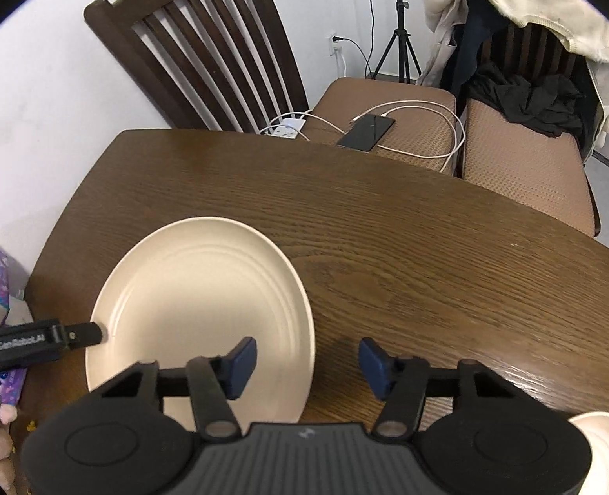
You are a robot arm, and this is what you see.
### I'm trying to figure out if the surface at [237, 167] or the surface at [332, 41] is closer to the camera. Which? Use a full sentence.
Measured from the camera, the closer of the surface at [237, 167] and the surface at [332, 41] is the surface at [237, 167].

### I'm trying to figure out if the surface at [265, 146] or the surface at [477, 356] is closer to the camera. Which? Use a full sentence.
Measured from the camera, the closer of the surface at [265, 146] and the surface at [477, 356] is the surface at [477, 356].

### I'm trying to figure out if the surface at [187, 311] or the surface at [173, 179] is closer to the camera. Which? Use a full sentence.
Measured from the camera, the closer of the surface at [187, 311] and the surface at [173, 179] is the surface at [187, 311].

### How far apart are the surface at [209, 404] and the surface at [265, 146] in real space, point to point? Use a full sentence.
Measured point to point, the surface at [209, 404] and the surface at [265, 146] are 27.7 cm apart.

